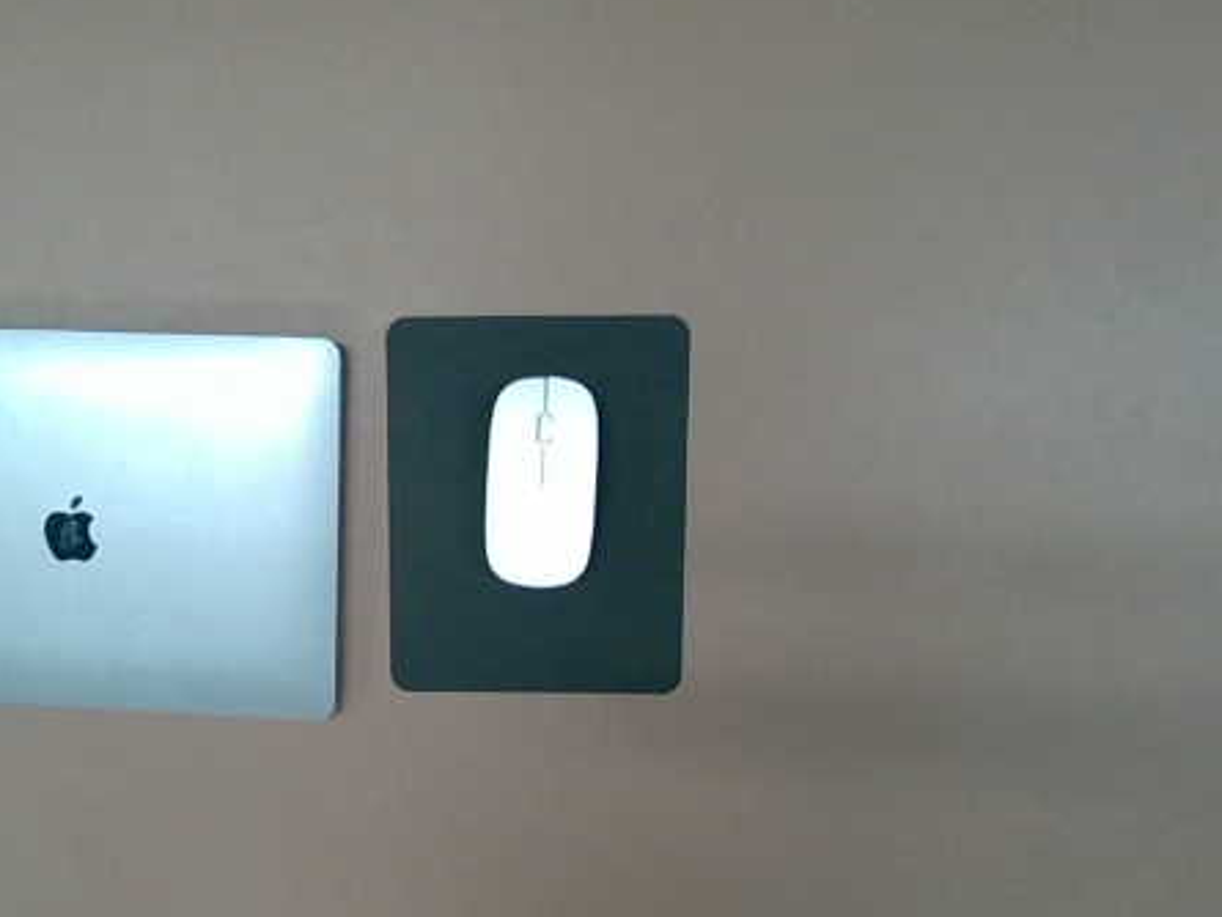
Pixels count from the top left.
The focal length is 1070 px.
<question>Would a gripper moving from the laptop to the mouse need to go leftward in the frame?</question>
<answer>no</answer>
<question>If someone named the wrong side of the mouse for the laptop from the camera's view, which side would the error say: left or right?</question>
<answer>right</answer>
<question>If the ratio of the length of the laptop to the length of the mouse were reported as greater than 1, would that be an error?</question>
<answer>no</answer>
